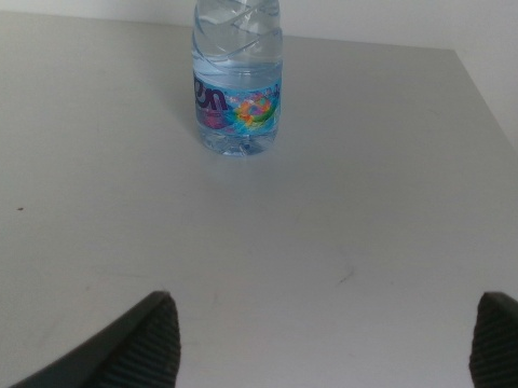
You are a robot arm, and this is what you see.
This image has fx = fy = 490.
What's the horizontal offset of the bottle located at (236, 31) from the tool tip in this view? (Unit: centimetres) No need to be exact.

5 centimetres left

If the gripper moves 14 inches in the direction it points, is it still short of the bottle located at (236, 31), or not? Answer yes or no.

No

